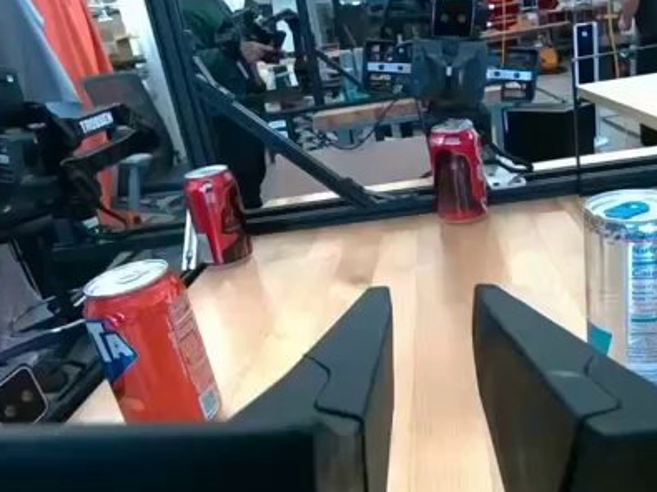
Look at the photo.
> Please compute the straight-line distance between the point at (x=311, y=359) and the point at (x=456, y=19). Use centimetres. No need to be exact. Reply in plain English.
approx 56 cm
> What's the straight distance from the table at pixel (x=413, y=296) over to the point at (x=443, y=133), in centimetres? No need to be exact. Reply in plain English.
It comes to 23 cm.
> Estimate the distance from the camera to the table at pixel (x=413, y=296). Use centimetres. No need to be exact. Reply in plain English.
I'd estimate 53 cm.
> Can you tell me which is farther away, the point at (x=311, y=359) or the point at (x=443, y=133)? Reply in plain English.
The point at (x=443, y=133) is farther.
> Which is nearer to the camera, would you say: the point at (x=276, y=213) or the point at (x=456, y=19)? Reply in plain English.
The point at (x=456, y=19), it seems.
